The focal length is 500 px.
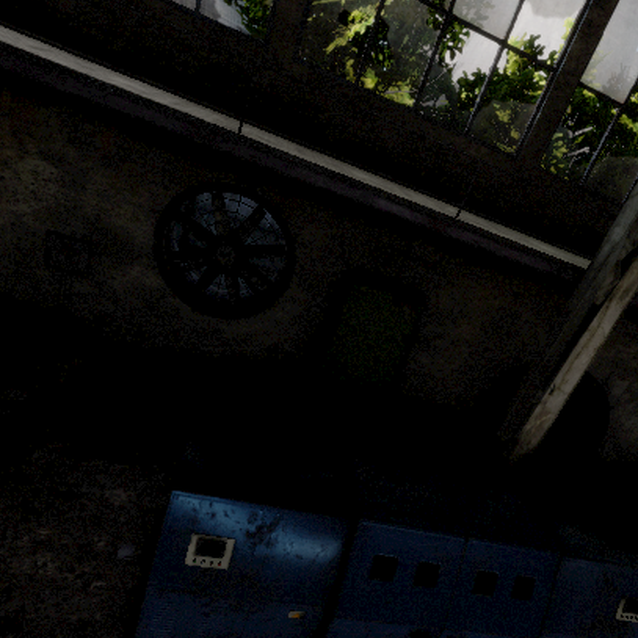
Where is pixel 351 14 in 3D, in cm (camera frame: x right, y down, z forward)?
(86, -677, 1254)

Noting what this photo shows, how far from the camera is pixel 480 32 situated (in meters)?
7.63

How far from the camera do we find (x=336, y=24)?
43.0ft

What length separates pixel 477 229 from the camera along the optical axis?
19.8 feet

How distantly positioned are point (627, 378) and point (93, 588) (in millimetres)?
10218

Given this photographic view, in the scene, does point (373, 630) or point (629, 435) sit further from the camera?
point (629, 435)

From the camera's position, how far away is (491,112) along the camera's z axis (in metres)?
16.6

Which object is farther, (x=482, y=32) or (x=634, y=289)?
(x=482, y=32)

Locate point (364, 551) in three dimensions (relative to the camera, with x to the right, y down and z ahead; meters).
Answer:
(0.39, 1.98, 3.98)

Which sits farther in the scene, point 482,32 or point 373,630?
point 482,32

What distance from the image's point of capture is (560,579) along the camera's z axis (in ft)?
14.5

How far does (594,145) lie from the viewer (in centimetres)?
1870

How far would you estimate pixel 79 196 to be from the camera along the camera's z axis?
8.17 m

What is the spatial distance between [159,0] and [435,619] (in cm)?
801

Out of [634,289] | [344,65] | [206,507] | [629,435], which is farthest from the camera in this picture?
[344,65]

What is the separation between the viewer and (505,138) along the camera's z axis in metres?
18.1

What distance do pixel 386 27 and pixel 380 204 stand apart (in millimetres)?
9885

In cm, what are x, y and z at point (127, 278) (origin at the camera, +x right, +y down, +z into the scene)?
(-302, -56, 865)

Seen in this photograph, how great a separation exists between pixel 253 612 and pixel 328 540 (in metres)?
0.86

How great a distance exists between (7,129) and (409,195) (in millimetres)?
5616

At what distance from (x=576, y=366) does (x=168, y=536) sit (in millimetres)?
5271

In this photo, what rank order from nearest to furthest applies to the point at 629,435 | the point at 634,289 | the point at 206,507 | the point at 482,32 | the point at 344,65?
the point at 206,507 < the point at 634,289 < the point at 482,32 < the point at 629,435 < the point at 344,65

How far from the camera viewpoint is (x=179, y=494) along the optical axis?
383 cm
